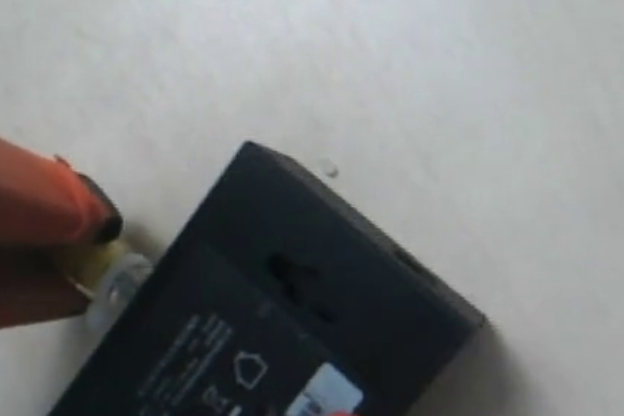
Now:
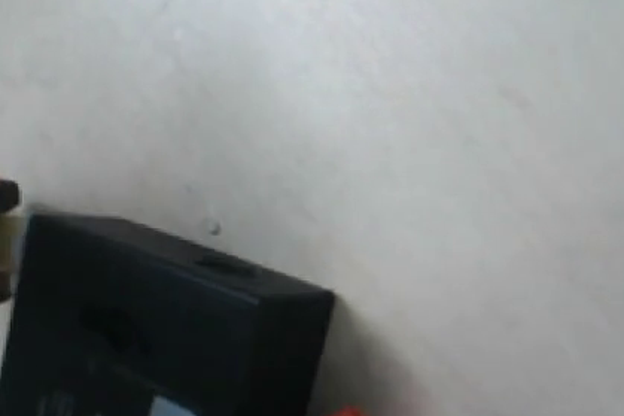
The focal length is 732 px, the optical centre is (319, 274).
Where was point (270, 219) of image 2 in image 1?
[419, 181]
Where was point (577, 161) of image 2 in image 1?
out of view
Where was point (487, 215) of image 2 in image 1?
out of view
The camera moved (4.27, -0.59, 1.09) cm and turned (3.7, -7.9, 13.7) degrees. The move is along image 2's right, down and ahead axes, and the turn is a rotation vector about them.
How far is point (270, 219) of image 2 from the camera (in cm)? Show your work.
Same point in image 1: (419, 181)
Lens distortion: small
Corrected for the turn = (419, 181) rotated by (-3.7, 7.9, -13.7) degrees = (502, 193)
Shift in x = 502 − 270 = 232 px
Pixels from centre = 502 − 319 = 183 px
Depth = (focal length × move right − pixels from centre × move ahead) / shift = (732 × 4.27 − 183 × 1.09) / 232 = (3125.64 − 199.47) / 232 = 2926.17 / 232 = 12.6 cm
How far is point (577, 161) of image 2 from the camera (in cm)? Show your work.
Same point in image 1: out of view, so can't triangulate
Depth by eye ≈ 10.0 cm
